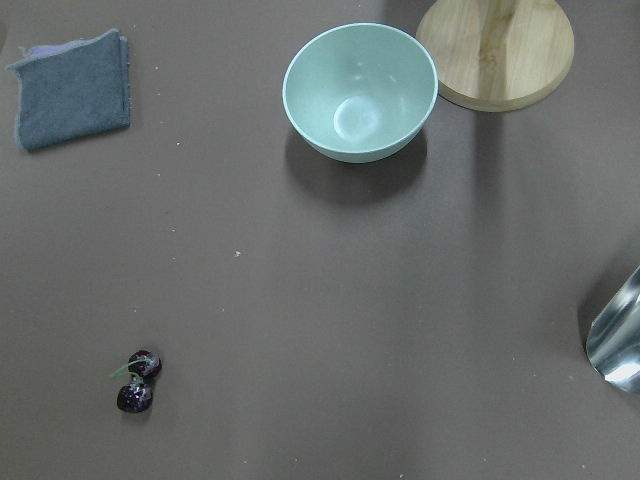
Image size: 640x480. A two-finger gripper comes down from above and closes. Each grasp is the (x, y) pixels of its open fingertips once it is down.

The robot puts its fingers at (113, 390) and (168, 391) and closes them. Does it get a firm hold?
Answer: Yes

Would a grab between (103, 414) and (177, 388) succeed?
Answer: Yes

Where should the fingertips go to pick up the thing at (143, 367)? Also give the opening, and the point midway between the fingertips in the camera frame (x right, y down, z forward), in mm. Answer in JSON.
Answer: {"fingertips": [[121, 377], [168, 385]], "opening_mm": 44, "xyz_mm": [-151, 122, 395]}

